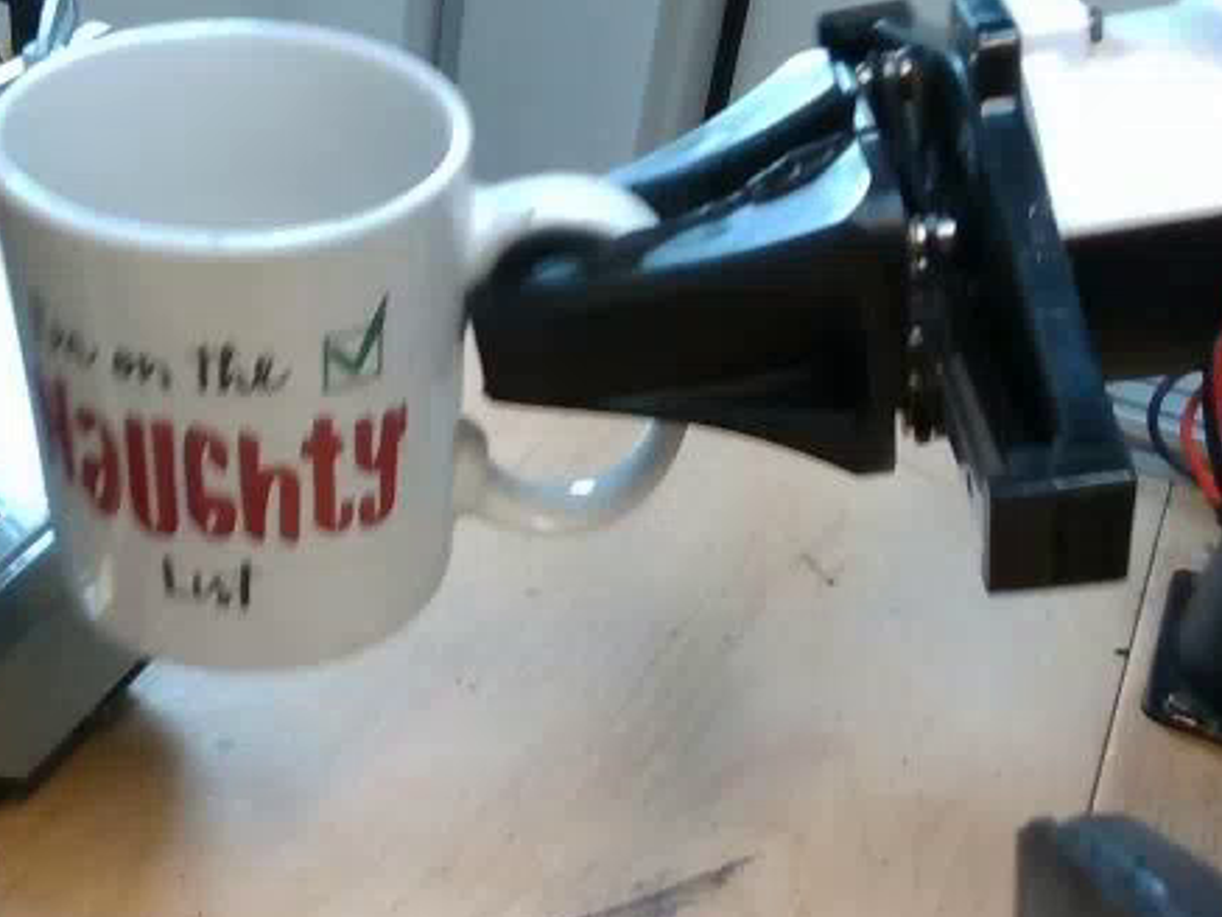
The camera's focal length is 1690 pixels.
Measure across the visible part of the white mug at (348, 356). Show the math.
Physical size ~ 11.2 cm
Edges: (283, 22), (401, 626)
Size in pixels = sqrt((401 - 283)**2 + (626 - 22)**2) = 615 px
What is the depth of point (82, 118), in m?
0.29
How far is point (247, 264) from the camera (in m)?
0.25
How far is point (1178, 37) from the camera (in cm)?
27.5
